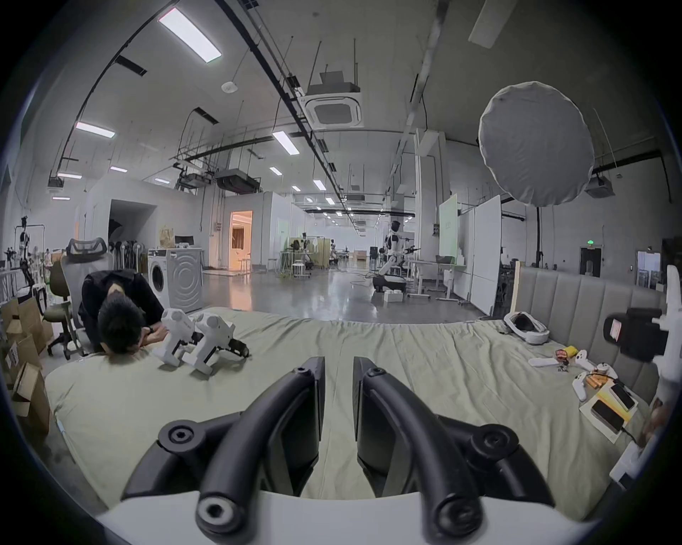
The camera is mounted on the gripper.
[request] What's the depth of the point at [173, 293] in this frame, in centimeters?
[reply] 181.5
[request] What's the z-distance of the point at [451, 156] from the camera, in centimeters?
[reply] 522.3
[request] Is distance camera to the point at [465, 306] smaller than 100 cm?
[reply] no
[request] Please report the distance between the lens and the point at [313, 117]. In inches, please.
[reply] 112.0
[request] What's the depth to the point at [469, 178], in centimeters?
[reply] 540.0
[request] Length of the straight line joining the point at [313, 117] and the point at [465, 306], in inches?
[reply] 169.9
